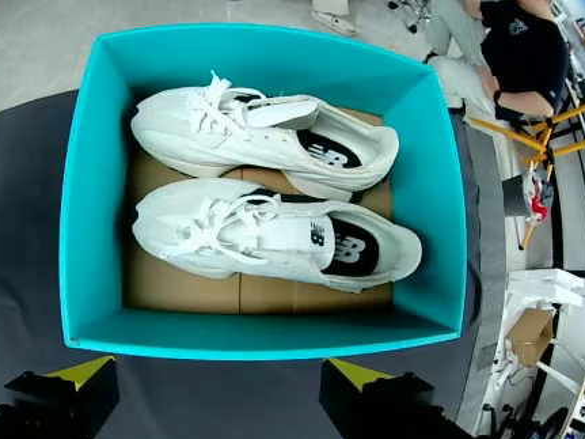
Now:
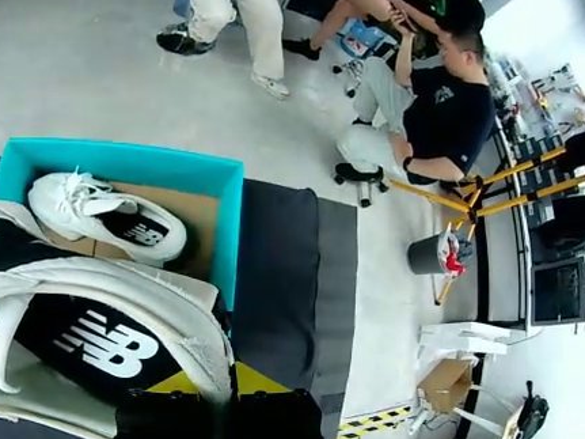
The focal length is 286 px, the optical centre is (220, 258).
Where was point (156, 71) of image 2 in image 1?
[209, 18]
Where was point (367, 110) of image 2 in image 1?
[440, 43]
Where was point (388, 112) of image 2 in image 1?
[465, 44]
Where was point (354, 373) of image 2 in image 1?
hidden
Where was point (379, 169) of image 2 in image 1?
[463, 104]
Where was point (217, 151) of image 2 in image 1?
hidden
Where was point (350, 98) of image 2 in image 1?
[414, 33]
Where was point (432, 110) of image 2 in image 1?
[512, 43]
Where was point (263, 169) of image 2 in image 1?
hidden
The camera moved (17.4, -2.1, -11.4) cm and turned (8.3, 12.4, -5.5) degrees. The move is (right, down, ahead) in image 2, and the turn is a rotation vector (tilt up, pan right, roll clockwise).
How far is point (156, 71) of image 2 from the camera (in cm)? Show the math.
Match in image 1: (209, 18)
Lens distortion: too large to triangulate
Depth by eye ≈ 136.5 cm
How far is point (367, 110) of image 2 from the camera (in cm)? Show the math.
Match in image 1: (440, 43)
Lens distortion: too large to triangulate
Depth by eye ≈ 121.3 cm
